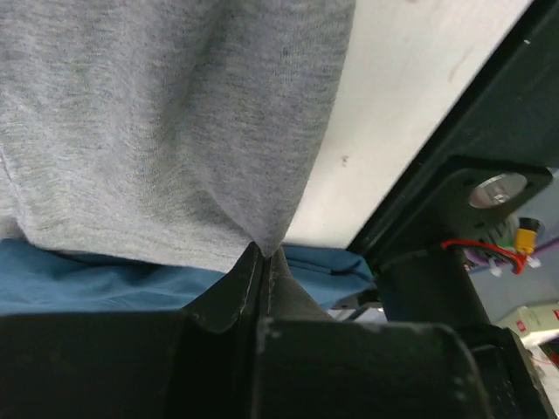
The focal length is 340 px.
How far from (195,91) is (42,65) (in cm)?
4.8

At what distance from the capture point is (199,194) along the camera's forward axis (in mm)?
158

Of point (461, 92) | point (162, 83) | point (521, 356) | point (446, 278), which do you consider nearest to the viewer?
point (162, 83)

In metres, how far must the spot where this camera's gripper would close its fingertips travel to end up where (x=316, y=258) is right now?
0.09

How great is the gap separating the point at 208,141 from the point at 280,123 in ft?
0.11

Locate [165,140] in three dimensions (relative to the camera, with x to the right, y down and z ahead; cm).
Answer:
(-4.3, -2.8, 13.2)

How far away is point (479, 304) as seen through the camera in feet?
0.69

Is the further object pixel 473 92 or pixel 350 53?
pixel 473 92

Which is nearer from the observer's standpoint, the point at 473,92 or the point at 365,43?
the point at 365,43

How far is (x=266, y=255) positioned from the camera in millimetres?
127

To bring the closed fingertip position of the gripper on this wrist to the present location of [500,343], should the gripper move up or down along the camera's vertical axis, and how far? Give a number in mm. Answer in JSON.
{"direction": "down", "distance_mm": 52}

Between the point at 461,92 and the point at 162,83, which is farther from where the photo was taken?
the point at 461,92

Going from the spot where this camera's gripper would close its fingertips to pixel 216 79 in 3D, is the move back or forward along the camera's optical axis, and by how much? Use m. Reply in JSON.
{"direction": "back", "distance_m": 0.029}

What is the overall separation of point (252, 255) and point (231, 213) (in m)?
0.04

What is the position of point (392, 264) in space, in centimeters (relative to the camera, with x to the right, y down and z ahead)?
(7.9, 3.5, 23.6)

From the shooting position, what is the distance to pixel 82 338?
0.105ft

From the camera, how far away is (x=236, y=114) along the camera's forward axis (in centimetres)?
12.8

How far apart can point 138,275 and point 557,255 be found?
1.159ft

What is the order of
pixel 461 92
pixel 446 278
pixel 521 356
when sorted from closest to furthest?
pixel 461 92 < pixel 521 356 < pixel 446 278

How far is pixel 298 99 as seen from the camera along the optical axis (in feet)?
0.38

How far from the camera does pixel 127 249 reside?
0.18 metres

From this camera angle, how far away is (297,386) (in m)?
0.03

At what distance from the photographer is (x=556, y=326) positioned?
1.410ft

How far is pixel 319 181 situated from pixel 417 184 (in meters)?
0.06

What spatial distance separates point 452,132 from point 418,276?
9.8 cm

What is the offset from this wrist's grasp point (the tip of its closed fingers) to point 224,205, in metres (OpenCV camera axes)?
(-0.019, -0.021, 0.006)

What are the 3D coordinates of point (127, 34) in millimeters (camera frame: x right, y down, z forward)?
(-45, -53, 101)
